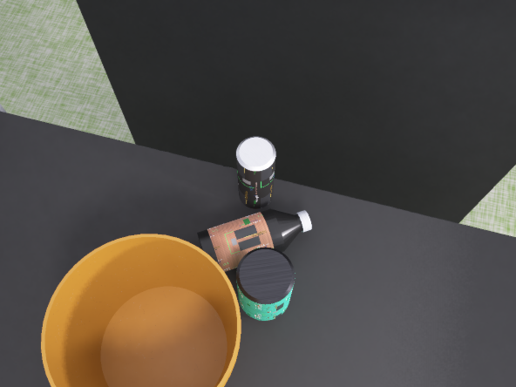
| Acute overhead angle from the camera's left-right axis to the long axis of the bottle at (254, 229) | 20 degrees |
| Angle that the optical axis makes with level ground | 65 degrees |
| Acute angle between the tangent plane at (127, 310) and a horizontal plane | 0 degrees |
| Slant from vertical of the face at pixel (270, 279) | 90 degrees |
